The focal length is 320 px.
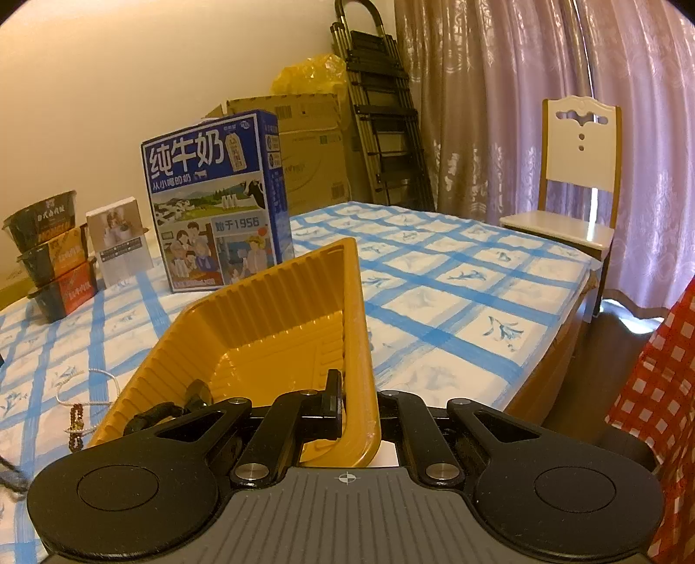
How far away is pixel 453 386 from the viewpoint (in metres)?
0.273

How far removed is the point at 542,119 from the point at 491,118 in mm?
291

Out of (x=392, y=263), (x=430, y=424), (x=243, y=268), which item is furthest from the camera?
(x=392, y=263)

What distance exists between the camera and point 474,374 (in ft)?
0.930

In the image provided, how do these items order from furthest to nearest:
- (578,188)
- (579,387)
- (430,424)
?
(578,188), (579,387), (430,424)

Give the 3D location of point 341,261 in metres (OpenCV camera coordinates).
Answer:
(-0.005, -0.038, 0.325)

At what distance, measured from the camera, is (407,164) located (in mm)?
1753

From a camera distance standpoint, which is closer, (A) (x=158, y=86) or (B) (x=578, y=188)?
(A) (x=158, y=86)

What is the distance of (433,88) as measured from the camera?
4.958 feet

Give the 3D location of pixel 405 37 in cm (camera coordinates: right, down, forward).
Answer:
(36.3, -160.6, 147.5)

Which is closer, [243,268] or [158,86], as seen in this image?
[243,268]

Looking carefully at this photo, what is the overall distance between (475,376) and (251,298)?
0.243 m

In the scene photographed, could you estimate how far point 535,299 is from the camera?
15.36 inches

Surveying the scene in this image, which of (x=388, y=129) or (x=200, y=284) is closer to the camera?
(x=200, y=284)

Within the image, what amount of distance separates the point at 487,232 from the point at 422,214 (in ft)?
0.805

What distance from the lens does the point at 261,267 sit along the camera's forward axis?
509 millimetres

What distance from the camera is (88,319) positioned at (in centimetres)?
47.5

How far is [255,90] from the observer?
1235mm

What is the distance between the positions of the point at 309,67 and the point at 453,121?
0.818 m

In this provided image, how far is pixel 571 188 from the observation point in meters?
1.141

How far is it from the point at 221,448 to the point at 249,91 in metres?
1.575

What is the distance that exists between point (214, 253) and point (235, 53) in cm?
124.7

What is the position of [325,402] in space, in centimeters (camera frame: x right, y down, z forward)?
(-0.6, 3.1, 9.5)
